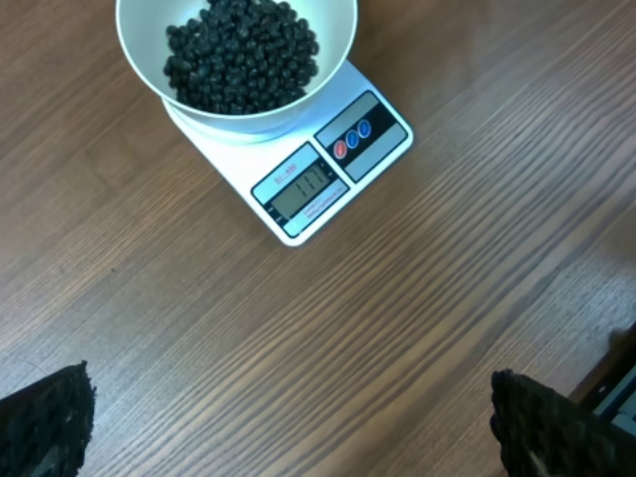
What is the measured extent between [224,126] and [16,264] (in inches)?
8.68

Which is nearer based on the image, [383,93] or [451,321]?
[451,321]

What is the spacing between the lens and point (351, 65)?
0.382 m

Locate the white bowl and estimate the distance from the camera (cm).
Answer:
(235, 69), 33.4 cm

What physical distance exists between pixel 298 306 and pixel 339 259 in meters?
0.054

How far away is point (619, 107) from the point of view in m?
0.421

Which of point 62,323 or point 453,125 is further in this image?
point 453,125

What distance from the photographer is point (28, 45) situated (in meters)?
0.387

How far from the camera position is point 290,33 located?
0.353m

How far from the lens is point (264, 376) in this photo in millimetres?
355

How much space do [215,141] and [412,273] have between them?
8.00 inches

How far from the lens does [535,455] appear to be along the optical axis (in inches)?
3.32

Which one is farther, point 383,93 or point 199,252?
point 383,93

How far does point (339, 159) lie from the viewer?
0.370 m

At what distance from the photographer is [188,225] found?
1.215 ft

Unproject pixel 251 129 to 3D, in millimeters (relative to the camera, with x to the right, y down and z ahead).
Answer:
(-50, -82, 321)

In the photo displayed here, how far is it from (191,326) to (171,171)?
0.137 m

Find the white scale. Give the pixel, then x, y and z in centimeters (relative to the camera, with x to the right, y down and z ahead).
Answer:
(331, 162), at (1.2, -6.5, 36.9)

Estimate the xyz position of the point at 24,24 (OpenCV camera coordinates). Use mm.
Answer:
(-275, -201, 390)
